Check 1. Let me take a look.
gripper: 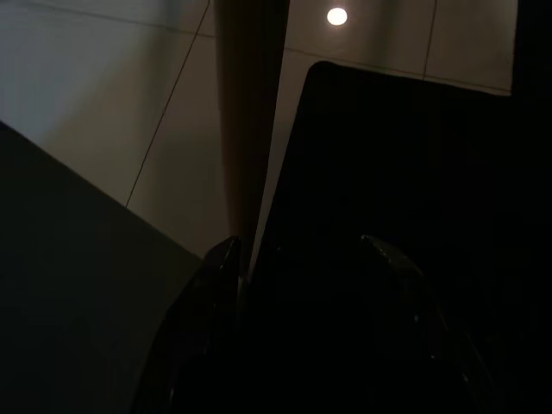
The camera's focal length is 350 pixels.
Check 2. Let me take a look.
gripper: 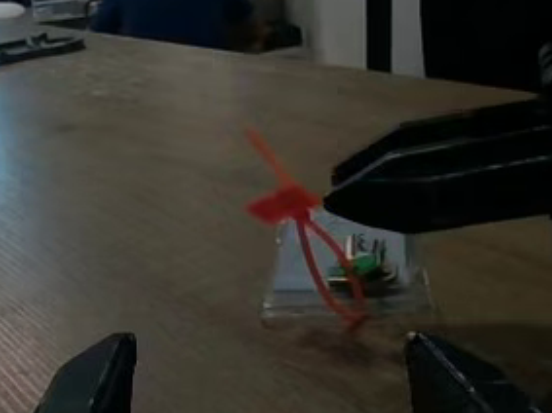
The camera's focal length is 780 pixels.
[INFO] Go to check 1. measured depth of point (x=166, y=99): 80.3 cm.
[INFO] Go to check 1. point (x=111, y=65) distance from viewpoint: 83.1 cm.
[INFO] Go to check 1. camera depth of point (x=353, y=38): 85.4 cm.
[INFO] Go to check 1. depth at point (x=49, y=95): 81.5 cm.
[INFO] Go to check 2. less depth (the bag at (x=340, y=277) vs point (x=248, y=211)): The bag at (x=340, y=277).
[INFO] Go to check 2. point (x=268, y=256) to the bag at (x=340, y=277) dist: 4.9 cm.
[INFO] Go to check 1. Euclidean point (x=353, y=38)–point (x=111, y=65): 58.2 cm.
